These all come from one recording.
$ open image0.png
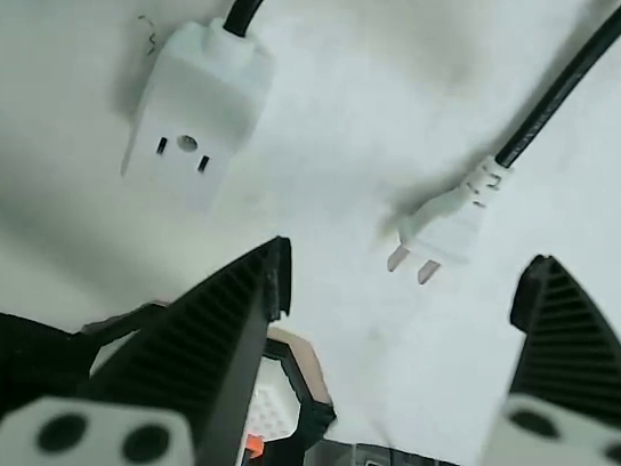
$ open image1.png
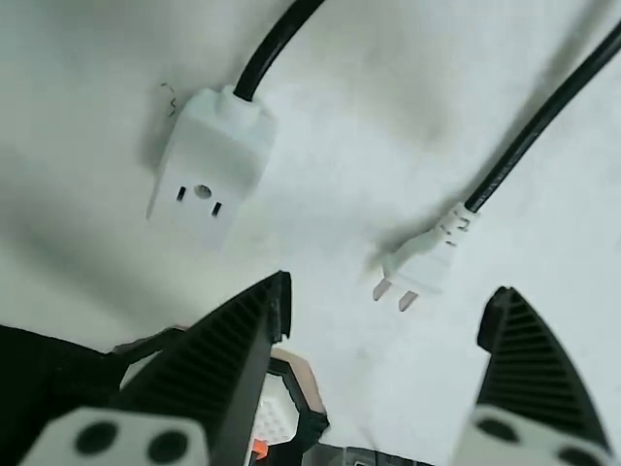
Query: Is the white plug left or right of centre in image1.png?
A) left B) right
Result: A
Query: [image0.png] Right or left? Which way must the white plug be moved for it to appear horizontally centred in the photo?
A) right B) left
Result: A
